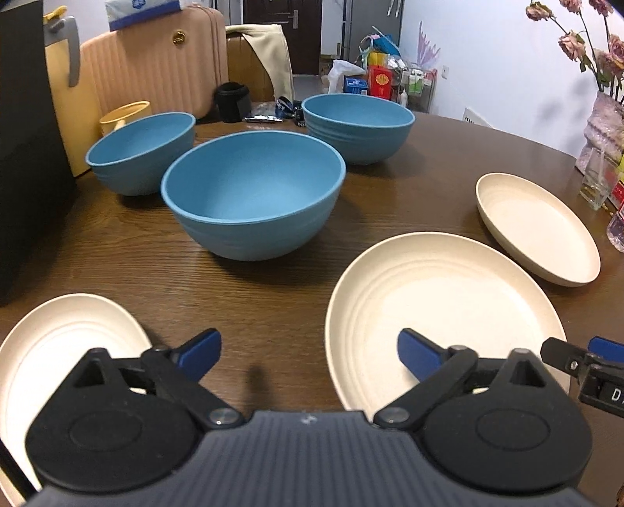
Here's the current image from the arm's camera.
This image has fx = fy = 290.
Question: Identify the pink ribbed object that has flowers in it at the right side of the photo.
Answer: It is a vase.

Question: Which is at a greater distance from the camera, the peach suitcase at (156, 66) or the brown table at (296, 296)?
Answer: The peach suitcase.

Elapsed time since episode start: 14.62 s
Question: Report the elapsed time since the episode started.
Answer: The elapsed time is 14.62 s.

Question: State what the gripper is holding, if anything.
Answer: The gripper isn't holding anything.

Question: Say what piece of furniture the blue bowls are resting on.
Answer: A brown wooden table.

